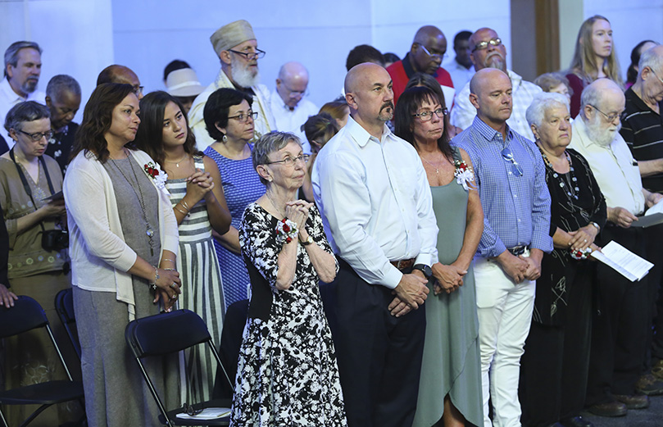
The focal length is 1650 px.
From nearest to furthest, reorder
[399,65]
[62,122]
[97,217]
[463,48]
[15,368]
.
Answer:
1. [97,217]
2. [15,368]
3. [62,122]
4. [399,65]
5. [463,48]

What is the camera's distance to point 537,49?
18281mm

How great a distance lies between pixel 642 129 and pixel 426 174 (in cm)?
377

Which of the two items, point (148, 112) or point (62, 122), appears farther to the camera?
point (62, 122)

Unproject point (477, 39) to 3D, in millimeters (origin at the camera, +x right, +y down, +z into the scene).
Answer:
(1154, -1374, 13016)

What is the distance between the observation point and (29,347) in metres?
9.26

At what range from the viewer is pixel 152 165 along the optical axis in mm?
8469

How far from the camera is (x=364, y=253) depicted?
764 cm

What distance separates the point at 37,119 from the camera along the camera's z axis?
9367mm

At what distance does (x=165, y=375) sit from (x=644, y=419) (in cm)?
342

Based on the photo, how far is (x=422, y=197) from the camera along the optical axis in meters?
8.19

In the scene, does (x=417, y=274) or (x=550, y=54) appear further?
(x=550, y=54)

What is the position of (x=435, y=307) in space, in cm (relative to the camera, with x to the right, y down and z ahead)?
(54, 49, 850)

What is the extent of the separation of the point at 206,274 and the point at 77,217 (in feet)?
4.45

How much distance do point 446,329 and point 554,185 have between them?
149 centimetres

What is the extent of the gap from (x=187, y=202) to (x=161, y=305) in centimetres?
70

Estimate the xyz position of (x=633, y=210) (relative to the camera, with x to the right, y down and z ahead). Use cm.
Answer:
(196, -2, 1072)

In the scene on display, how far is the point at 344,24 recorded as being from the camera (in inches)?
747

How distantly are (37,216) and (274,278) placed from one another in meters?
2.57

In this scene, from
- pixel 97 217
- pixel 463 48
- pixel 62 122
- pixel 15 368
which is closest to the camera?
pixel 97 217

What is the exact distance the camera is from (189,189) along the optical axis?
28.8 ft

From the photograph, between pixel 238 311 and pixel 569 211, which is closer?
pixel 238 311

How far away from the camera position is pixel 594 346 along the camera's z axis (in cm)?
1066
